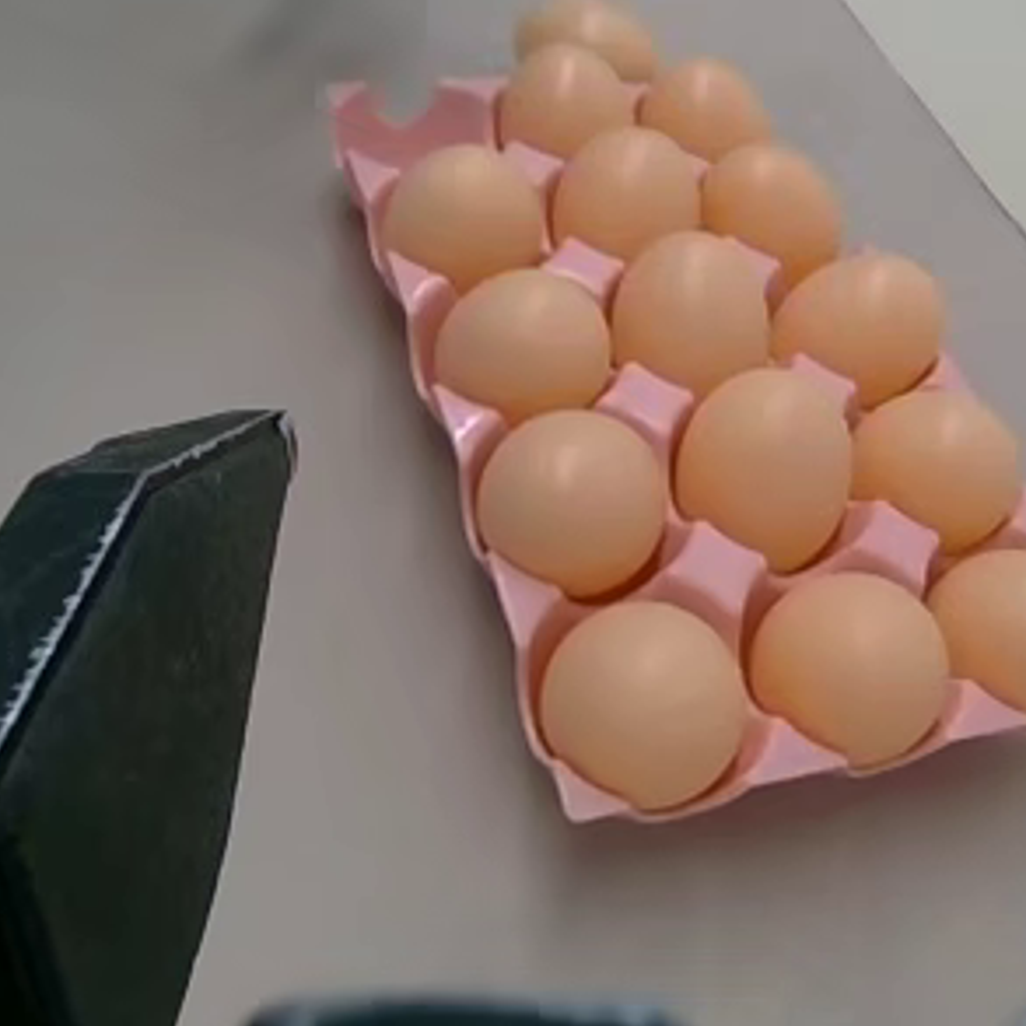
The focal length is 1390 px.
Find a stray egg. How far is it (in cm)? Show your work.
Pixel: (639, 705)
Opposite edges: (558, 652), (736, 751)
Size in pixels = sqrt((736 - 558)^2 + (751 - 652)^2) = 204 px
Real size ≈ 3.7 cm
Distance = focal length * real size / size in pixels = 1390 * 3.7 / 204 = 25.2 cm
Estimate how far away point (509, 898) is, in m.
0.249
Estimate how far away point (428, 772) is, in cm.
26.5
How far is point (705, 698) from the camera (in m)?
0.252
